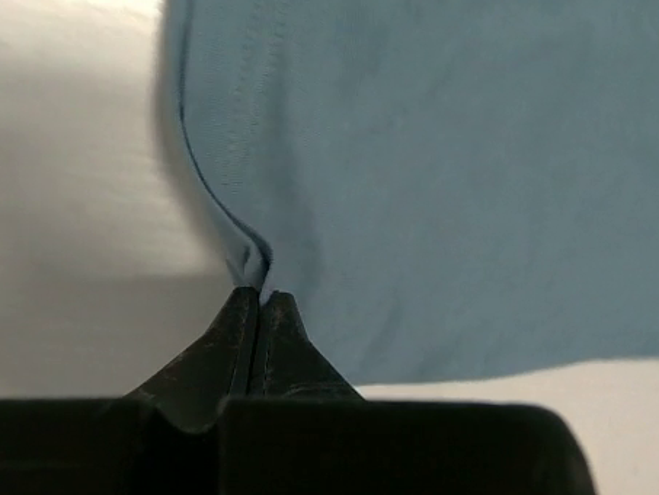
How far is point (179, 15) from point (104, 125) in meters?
0.032

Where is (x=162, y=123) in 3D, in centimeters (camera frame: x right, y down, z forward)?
(-4.2, -3.1, 13.9)

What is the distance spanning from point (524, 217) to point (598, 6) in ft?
0.226

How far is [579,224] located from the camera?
21.0cm

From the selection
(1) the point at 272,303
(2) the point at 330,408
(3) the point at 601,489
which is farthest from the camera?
(3) the point at 601,489

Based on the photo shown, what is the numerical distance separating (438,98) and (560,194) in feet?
0.206

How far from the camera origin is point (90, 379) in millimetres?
153

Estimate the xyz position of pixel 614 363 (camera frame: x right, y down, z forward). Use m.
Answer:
(0.117, 0.047, 0.243)

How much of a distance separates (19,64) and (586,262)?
0.641ft

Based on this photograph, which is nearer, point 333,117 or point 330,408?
point 330,408

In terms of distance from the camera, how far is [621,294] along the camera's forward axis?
230mm

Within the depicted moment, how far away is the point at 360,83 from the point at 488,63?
0.139 ft

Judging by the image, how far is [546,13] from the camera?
6.83 inches

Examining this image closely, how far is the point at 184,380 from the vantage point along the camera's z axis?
8.6cm

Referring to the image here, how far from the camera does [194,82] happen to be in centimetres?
13.7

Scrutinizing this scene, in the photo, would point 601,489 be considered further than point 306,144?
Yes

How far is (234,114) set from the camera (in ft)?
0.472

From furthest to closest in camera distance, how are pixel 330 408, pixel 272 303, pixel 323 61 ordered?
1. pixel 323 61
2. pixel 272 303
3. pixel 330 408

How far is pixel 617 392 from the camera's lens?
25.1 cm

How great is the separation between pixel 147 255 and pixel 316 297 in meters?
0.053

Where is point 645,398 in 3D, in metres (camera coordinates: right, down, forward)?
(0.138, 0.066, 0.261)

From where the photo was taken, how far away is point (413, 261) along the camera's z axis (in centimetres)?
18.7
